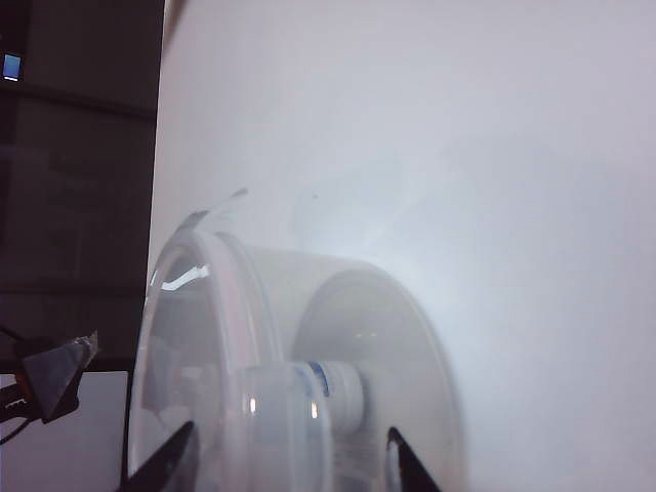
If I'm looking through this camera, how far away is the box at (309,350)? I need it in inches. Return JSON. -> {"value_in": 10.2}
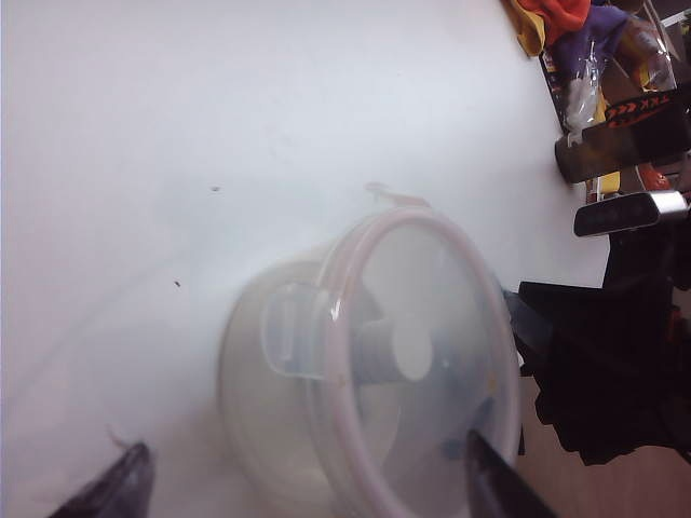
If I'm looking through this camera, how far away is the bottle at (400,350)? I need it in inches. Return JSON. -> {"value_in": 9.4}
